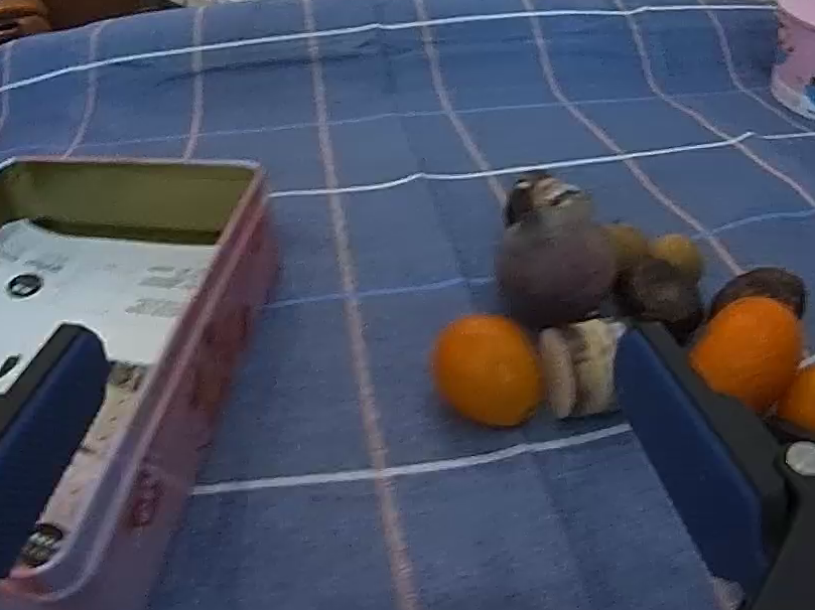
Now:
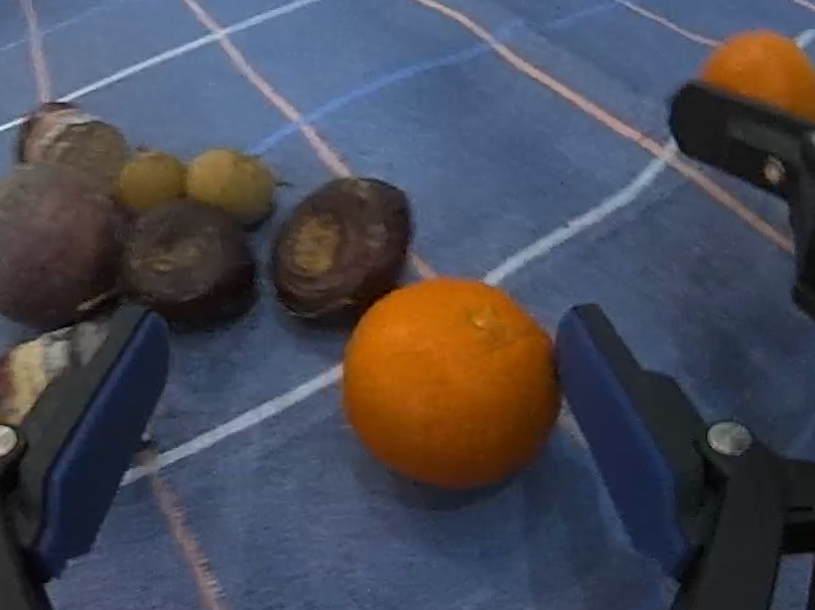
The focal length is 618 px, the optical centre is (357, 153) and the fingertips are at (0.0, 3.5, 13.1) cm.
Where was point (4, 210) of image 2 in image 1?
[565, 231]
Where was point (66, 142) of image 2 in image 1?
[568, 201]
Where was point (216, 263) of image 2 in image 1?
[687, 301]
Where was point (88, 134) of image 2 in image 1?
[580, 200]
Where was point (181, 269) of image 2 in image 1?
[671, 301]
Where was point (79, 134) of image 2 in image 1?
[576, 198]
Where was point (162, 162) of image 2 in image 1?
[632, 233]
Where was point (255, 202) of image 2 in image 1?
[696, 274]
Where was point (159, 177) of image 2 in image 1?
[637, 242]
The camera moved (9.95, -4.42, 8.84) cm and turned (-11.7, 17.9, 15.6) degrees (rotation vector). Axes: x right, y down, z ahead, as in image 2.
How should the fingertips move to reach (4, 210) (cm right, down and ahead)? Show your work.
In image 1: (565, 231)
Lens distortion: too large to triangulate
Depth ≈ 14.4 cm
Right of the camera ≈ -9.3 cm
Down from the camera ≈ 1.5 cm
Offset = (right, down, depth) − fingertips = (-9.3, 1.5, 14.4) − (0.0, 3.5, 13.1) = (-9.3, -2.0, 1.3) cm
If I closed now, would that point be between the fingertips? no
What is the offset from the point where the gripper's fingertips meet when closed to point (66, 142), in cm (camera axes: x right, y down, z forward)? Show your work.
In image 1: (568, 201)
Lens distortion: too large to triangulate
Depth ≈ 18.6 cm
Right of the camera ≈ -9.5 cm
Down from the camera ≈ -0.4 cm
Offset = (right, down, depth) − fingertips = (-9.5, -0.4, 18.6) − (0.0, 3.5, 13.1) = (-9.5, -3.9, 5.5) cm
If I closed now, would that point be between the fingertips? no
